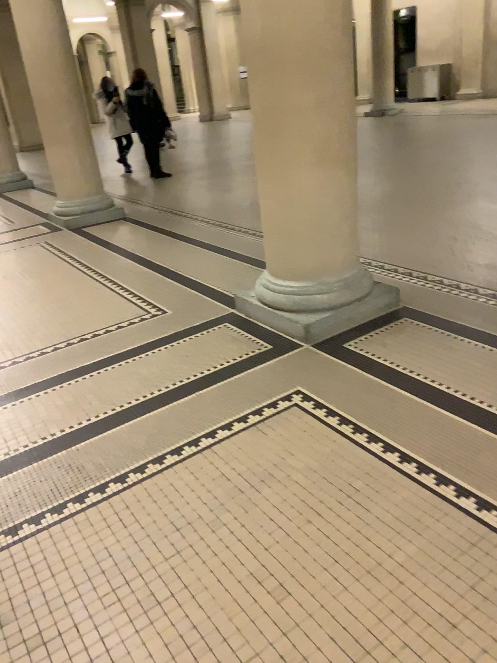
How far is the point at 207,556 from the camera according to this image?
1.71m

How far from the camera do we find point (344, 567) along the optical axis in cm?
161

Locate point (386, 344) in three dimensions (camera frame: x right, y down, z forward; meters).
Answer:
(0.72, 0.10, 2.86)

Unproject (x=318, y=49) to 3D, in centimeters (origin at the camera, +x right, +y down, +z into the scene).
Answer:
(34, -130, 260)

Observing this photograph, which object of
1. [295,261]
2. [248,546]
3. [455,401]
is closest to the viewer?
[248,546]

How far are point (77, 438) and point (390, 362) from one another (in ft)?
4.89

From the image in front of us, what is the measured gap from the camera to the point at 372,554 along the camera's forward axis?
5.38 feet

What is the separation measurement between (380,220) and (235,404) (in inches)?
119

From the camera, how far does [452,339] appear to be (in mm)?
2844

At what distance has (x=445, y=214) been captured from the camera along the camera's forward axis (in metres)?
4.82

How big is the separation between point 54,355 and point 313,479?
6.09 ft

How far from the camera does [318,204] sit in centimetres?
290

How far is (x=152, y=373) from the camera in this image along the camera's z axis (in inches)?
112

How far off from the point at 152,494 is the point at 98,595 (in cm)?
43

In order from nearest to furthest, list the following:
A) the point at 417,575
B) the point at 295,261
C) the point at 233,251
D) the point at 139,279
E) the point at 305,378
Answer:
the point at 417,575 → the point at 305,378 → the point at 295,261 → the point at 139,279 → the point at 233,251

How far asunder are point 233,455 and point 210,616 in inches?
27.7

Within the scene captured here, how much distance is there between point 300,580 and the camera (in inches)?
62.4

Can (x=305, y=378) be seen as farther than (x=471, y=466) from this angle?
Yes

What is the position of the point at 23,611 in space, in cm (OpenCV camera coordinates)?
(-65, 83, 160)

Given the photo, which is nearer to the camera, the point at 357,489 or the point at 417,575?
the point at 417,575

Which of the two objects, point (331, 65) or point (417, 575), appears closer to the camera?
point (417, 575)

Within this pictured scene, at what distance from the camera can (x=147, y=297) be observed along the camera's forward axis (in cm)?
390

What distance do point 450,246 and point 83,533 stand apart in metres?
3.36
